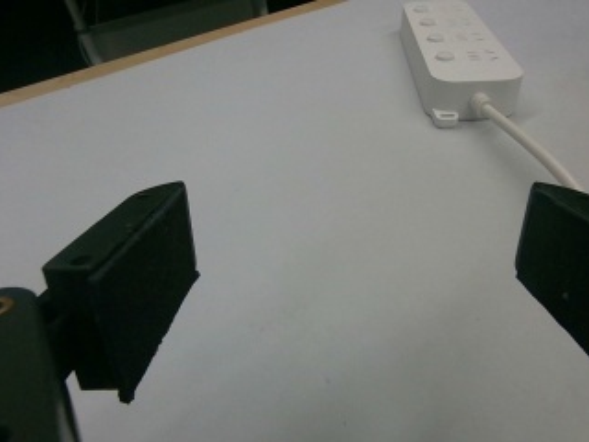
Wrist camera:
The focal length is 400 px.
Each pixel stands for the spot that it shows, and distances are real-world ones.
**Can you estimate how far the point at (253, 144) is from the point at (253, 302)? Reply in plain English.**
It comes to 14.7 cm.

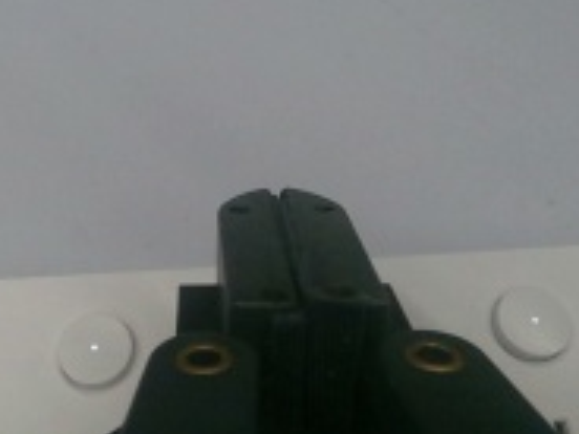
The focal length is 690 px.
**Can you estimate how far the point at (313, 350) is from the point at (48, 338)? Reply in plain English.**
It comes to 7.3 cm.

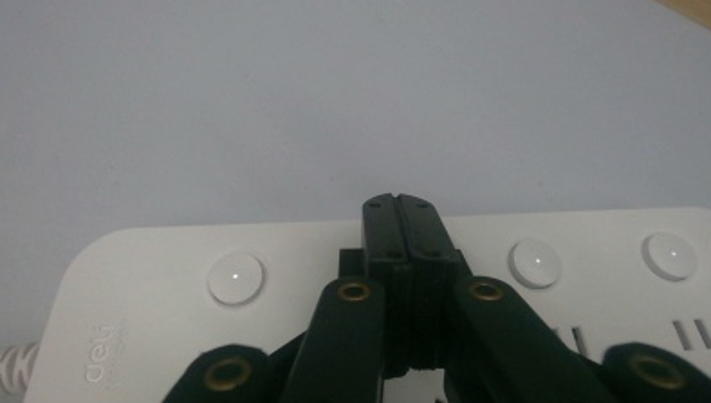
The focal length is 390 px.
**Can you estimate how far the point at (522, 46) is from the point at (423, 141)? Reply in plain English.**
It comes to 8.6 cm.

